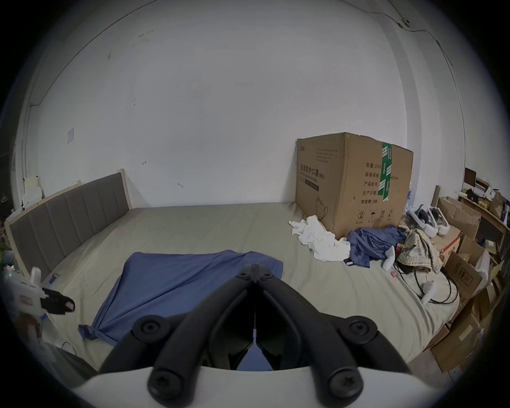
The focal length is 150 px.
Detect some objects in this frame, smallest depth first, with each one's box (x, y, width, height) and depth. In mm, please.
- blue cloth: [78, 250, 205, 121], 404 mm
- blue cloth: [347, 225, 59, 42], 510 mm
- large cardboard box: [296, 133, 117, 106], 538 mm
- white cloth: [288, 215, 62, 46], 675 mm

